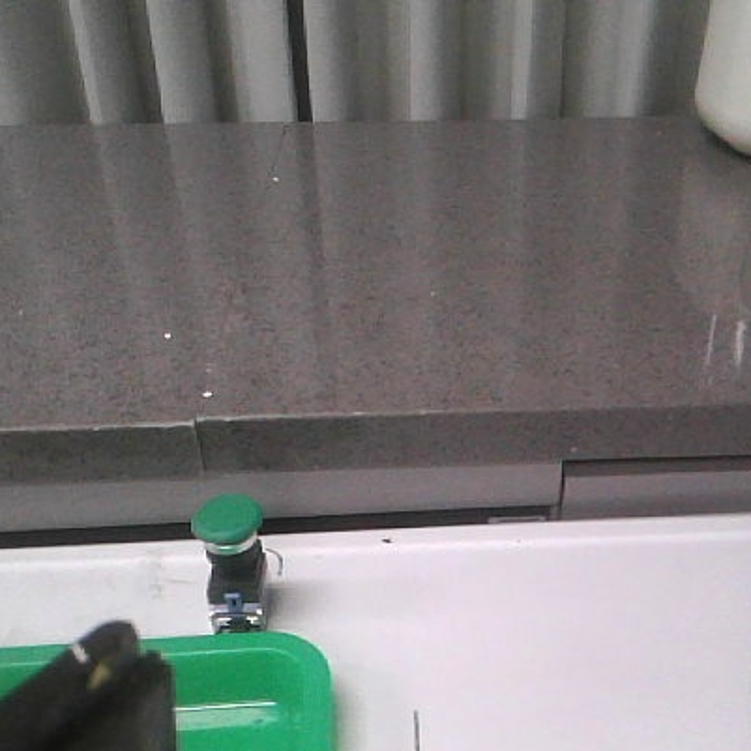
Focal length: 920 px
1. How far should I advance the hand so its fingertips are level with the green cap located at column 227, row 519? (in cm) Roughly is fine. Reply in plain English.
Around 36cm to go.
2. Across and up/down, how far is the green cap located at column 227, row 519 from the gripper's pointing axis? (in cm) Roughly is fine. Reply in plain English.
Shift 12cm to the left and 15cm down.
